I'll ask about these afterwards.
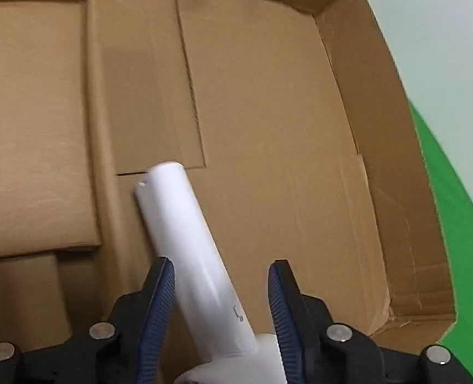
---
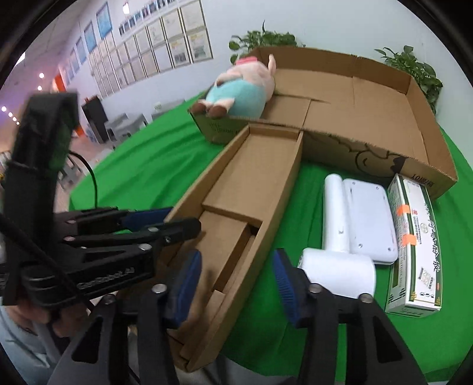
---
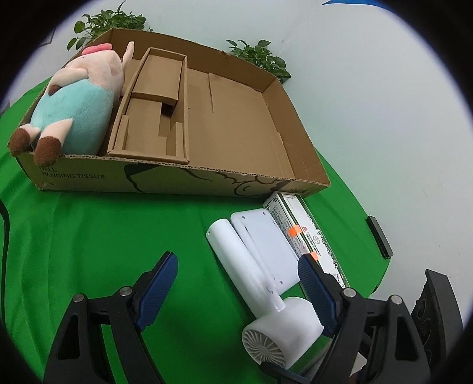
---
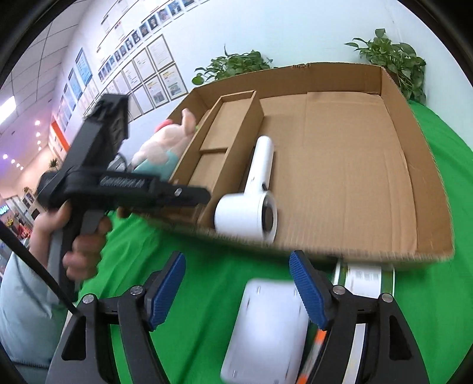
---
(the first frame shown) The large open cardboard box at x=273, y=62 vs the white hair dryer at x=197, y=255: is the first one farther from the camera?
yes
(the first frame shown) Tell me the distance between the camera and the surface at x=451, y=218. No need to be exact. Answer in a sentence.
The distance from the camera to the surface at x=451, y=218 is 46 centimeters.
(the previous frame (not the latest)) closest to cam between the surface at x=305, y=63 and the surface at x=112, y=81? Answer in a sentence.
The nearer to the camera, of the surface at x=305, y=63 and the surface at x=112, y=81, is the surface at x=112, y=81.
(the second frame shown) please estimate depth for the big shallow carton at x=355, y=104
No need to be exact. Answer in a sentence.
The big shallow carton at x=355, y=104 appears at a camera distance of 29 centimeters.
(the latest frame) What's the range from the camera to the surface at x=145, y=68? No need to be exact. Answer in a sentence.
The z-distance from the camera to the surface at x=145, y=68 is 116 centimeters.
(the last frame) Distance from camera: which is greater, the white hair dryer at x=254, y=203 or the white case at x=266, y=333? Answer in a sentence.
Measured from the camera, the farther of the white hair dryer at x=254, y=203 and the white case at x=266, y=333 is the white hair dryer.
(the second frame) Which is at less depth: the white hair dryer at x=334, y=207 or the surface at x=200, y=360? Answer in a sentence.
Out of the white hair dryer at x=334, y=207 and the surface at x=200, y=360, closest to the camera is the surface at x=200, y=360.
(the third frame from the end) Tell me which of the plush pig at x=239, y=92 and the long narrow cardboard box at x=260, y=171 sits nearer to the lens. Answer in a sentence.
Of the plush pig at x=239, y=92 and the long narrow cardboard box at x=260, y=171, the camera is closer to the long narrow cardboard box.
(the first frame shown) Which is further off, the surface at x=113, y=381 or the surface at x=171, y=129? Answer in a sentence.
Between the surface at x=113, y=381 and the surface at x=171, y=129, the greater distance from the camera belongs to the surface at x=171, y=129.
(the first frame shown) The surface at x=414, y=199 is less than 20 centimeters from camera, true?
no
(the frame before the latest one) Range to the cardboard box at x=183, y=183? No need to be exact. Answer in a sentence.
Looking through the camera, the cardboard box at x=183, y=183 is about 19 centimeters away.
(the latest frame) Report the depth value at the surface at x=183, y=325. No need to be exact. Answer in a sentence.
Along the camera's viewing axis, the surface at x=183, y=325 is 16 centimeters out.
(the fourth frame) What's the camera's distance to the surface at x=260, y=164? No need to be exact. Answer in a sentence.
From the look of it, the surface at x=260, y=164 is 21 centimeters from the camera.
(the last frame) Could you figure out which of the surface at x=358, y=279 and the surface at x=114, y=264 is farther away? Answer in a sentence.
As for the surface at x=358, y=279 and the surface at x=114, y=264, the farther away is the surface at x=114, y=264.
